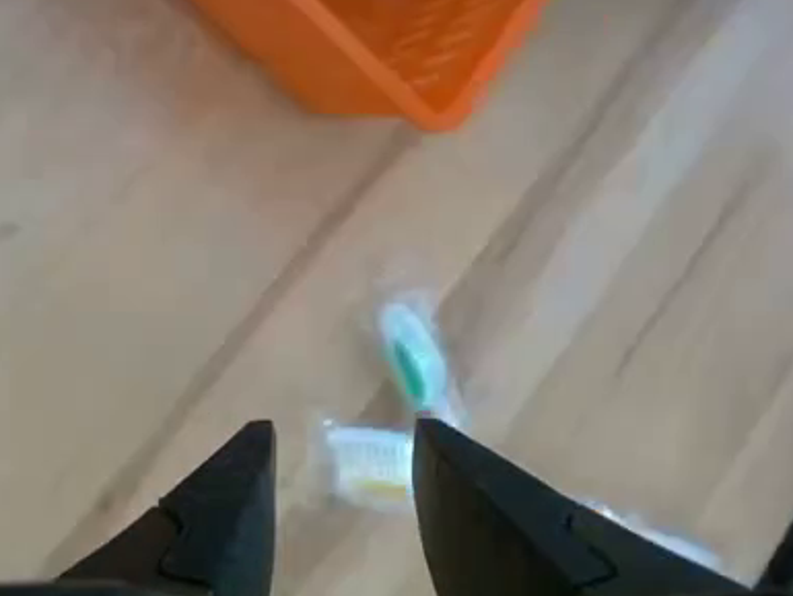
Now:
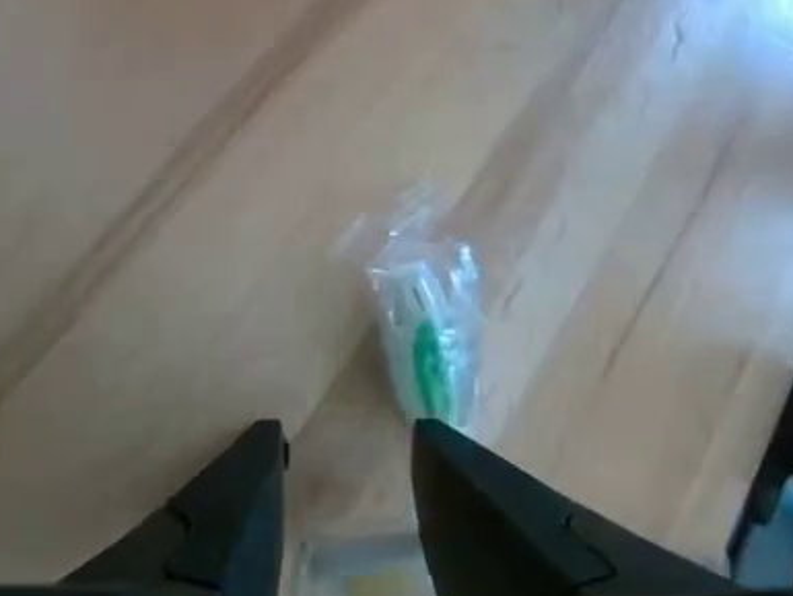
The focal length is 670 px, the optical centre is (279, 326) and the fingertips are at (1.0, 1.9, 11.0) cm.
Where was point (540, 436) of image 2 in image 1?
[555, 422]
